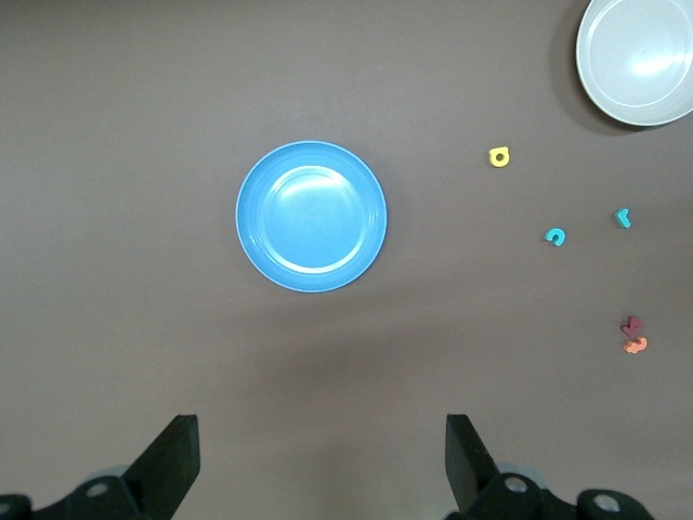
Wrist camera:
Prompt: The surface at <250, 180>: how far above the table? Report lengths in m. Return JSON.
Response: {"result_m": 0.022}

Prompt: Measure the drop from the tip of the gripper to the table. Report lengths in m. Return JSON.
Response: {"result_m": 0.422}

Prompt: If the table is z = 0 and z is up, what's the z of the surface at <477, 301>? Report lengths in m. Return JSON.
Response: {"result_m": 0.000}

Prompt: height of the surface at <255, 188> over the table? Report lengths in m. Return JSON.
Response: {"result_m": 0.015}

